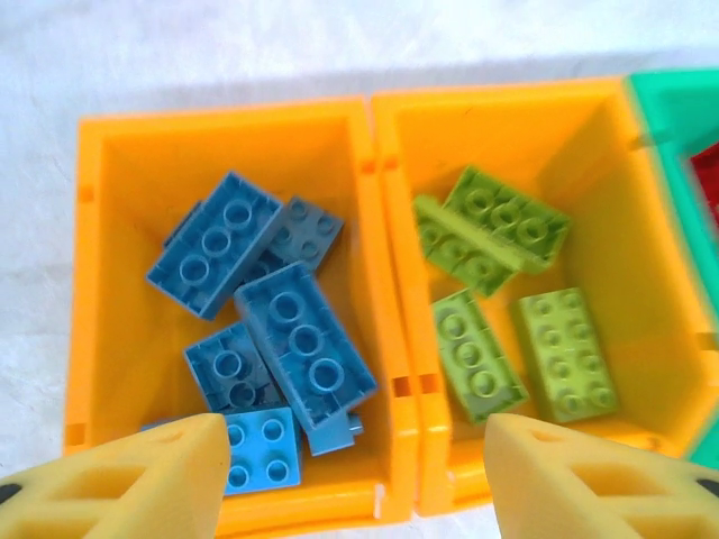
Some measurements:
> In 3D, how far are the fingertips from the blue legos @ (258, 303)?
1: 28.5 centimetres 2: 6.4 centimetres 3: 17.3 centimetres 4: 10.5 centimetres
4: 10.5 centimetres
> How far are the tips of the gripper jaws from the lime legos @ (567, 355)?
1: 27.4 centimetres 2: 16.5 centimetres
2: 16.5 centimetres
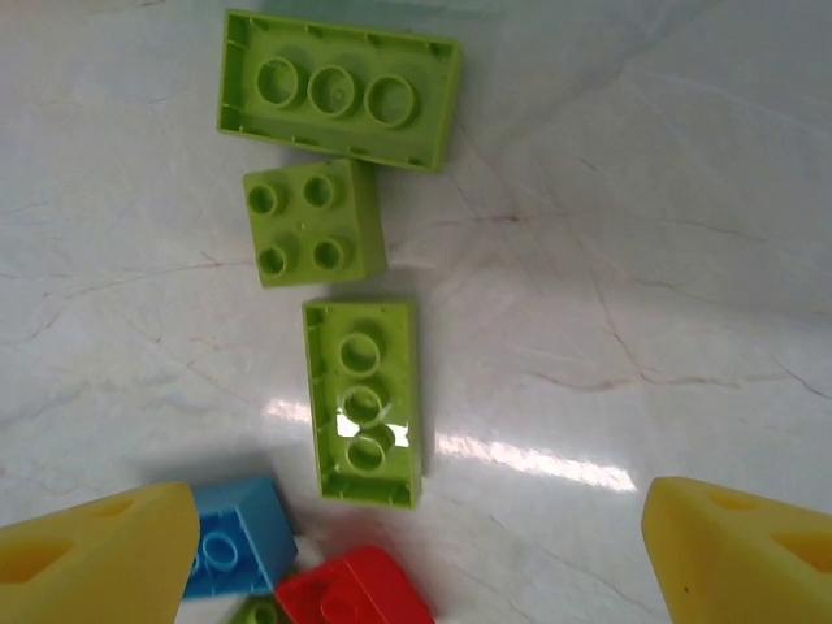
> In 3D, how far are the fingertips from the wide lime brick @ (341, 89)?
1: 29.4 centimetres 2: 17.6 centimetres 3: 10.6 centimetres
3: 10.6 centimetres
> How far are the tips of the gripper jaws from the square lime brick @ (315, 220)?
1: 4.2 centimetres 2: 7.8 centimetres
2: 7.8 centimetres
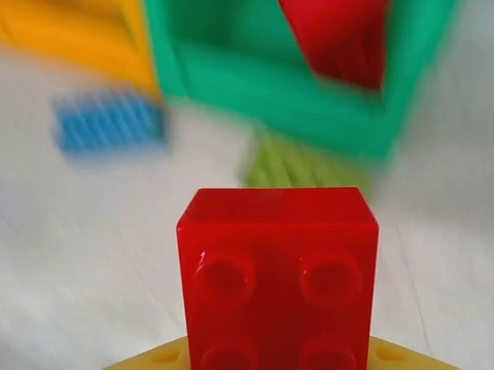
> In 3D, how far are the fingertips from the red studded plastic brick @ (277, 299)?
3.5 centimetres
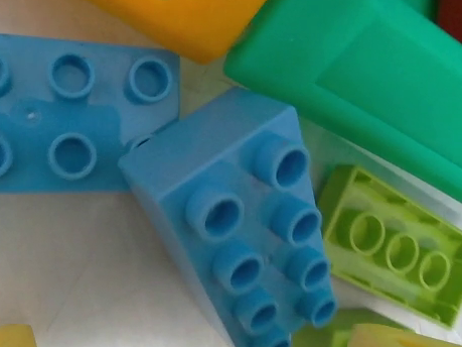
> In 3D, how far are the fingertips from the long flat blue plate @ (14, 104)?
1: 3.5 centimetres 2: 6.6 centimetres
2: 6.6 centimetres
